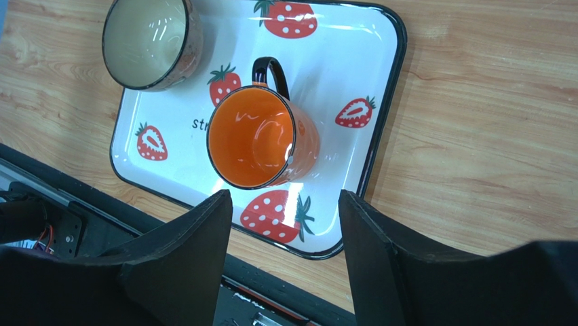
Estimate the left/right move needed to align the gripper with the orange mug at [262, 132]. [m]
left 0.026m
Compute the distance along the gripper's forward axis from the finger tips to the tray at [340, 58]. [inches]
7.9in
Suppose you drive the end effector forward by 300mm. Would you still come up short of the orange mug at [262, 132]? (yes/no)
no
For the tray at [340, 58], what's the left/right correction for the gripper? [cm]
right 5.9cm
